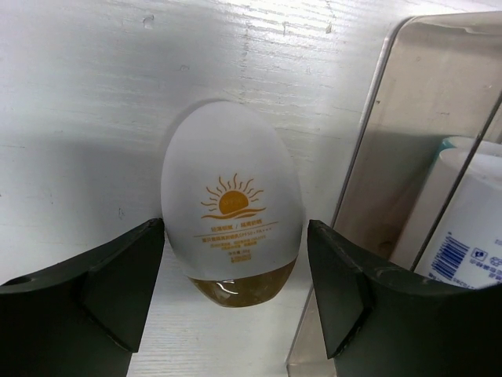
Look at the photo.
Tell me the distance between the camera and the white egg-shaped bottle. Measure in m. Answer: 0.134m
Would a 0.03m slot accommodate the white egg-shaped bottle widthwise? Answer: nope
